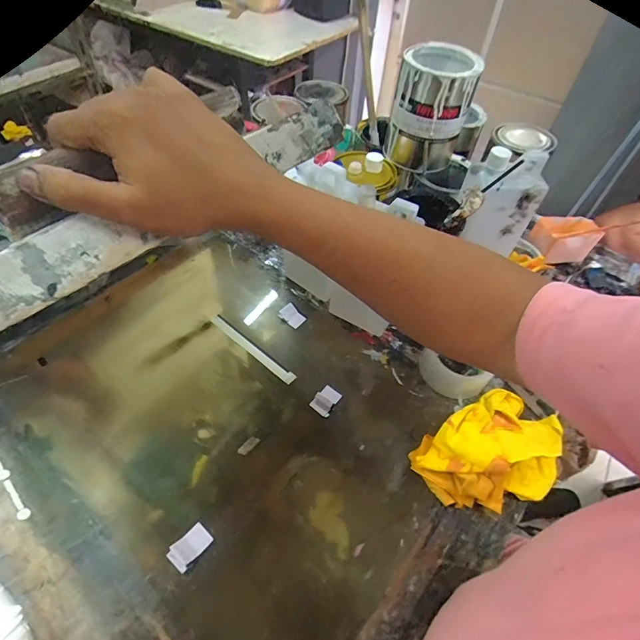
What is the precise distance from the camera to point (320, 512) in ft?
1.94

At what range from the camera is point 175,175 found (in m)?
0.24

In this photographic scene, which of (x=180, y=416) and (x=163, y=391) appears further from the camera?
(x=163, y=391)

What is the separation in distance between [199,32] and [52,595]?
177.3cm

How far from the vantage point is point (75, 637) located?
1.243 ft

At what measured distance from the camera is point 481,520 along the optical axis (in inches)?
18.20

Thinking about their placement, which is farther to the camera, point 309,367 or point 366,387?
point 309,367

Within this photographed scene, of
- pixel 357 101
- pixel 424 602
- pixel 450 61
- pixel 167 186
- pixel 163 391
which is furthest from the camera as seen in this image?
pixel 357 101

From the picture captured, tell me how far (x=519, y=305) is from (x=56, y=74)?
1.28 m

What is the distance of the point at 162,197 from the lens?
0.24 metres

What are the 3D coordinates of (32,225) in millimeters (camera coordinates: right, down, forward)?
(-180, -59, 249)

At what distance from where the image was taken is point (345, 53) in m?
1.88

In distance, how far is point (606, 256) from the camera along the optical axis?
0.77m

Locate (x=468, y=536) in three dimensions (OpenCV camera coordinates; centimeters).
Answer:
(16.9, 24.6, 45.1)

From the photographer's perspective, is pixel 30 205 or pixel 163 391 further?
pixel 163 391

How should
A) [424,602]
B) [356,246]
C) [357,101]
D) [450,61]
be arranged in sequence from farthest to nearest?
[357,101], [450,61], [424,602], [356,246]

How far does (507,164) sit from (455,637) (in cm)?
51.5

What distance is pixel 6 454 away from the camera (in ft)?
1.56

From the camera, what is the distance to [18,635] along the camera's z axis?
0.35 meters

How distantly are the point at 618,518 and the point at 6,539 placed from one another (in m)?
0.56

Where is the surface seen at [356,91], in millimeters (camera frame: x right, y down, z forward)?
(184, -1157, 2011)

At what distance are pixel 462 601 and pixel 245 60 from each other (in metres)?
1.67

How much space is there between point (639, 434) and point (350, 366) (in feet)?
1.22
